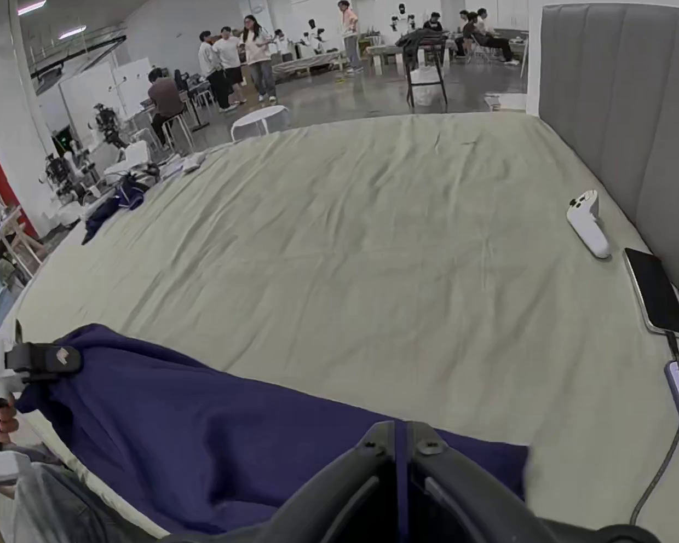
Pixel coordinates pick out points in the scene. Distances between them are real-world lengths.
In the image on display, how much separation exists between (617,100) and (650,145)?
0.129m

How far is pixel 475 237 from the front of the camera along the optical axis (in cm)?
42.0

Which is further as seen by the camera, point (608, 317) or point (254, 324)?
point (254, 324)

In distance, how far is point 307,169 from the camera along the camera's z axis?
2.408 ft

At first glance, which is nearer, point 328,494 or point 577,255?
point 328,494

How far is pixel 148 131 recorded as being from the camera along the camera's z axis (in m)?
3.990

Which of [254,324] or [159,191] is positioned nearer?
[254,324]

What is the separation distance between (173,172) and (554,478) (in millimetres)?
1367

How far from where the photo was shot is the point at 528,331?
0.289 meters

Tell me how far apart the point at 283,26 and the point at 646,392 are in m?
8.052

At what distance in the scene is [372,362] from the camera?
1.041ft

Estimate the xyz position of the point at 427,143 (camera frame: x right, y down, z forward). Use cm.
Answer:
(20.8, -32.1, 71.1)

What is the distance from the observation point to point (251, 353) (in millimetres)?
369

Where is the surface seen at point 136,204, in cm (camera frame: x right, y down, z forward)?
(-70.5, -23.1, 92.8)

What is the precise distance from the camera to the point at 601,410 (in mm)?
200

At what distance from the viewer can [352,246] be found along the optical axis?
18.48 inches

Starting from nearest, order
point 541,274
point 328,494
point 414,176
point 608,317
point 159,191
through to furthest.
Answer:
point 328,494, point 608,317, point 541,274, point 414,176, point 159,191

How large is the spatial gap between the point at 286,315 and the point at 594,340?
0.374m

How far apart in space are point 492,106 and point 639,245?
272.0 centimetres

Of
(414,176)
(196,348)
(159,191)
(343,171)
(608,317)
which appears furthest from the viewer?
(159,191)

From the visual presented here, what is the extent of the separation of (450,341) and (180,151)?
4.489 meters

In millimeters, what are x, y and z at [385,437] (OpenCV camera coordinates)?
(13, 52, 89)

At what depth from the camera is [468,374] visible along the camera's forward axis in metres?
0.276
